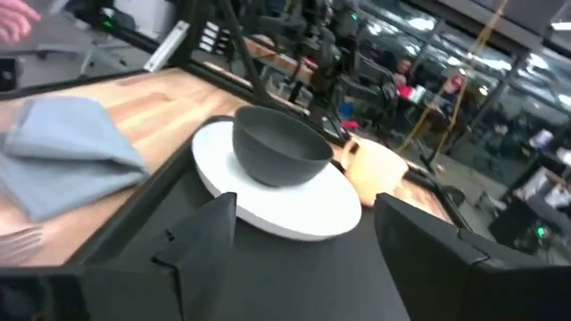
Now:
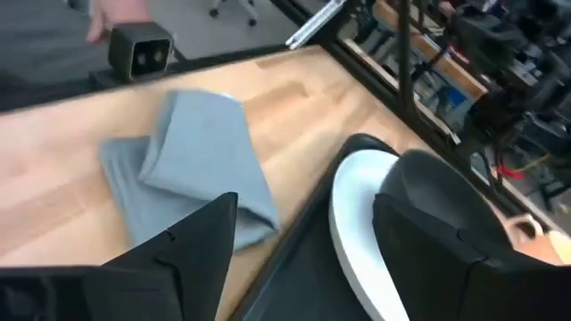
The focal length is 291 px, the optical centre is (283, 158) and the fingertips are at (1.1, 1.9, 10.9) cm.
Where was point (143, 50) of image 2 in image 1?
out of view
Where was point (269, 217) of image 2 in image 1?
[137, 164]
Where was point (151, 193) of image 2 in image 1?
[24, 163]
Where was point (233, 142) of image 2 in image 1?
[95, 123]
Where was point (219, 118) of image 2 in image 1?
[80, 110]
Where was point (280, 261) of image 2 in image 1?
[154, 193]
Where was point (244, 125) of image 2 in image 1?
[108, 118]
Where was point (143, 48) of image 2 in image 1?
out of view
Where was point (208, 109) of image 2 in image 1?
[67, 106]
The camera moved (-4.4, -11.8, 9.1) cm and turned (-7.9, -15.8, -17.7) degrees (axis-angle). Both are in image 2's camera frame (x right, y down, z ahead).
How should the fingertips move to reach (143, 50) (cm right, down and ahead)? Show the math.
In image 1: out of view, so can't triangulate
Depth by eye ≈ 26.7 cm
Right of the camera ≈ -13.0 cm
Down from the camera ≈ -10.0 cm
Offset = (right, down, depth) - fingertips = (-13.0, -10.0, 26.7) - (1.1, 1.9, 10.9) = (-14.1, -11.9, 15.8) cm
Would closing now pinch that exact spot? no
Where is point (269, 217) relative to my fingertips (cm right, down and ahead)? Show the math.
In image 1: (137, 164)
Lens distortion: small
With the camera's turn undone = (137, 164) rotated by (7.9, 15.8, 17.7) degrees = (235, 96)
Shift in y = 96 - 217 = -121 px
Pixels from centre = 96 - 158 = -62 px
Depth = (focal length * move down - pixels from centre * move ahead) / shift = (291 * (-11.8) - (-62) * 9.1) / (-121) = (-3433.8 - (-564.2)) / (-121) = -2869.6 / (-121) = 23.7 cm
Right of the camera = (x - centre x) * depth / focal length = (269 - 283) * 23.7 / 291 = -1.1 cm
Down from the camera = (y - centre y) * depth / focal length = (217 - 158) * 23.7 / 291 = 4.8 cm
Offset = (right, down, depth) - fingertips = (-1.1, 4.8, 23.7) - (1.1, 1.9, 10.9) = (-2.2, 2.9, 12.8) cm
Would closing now pinch that exact spot? no
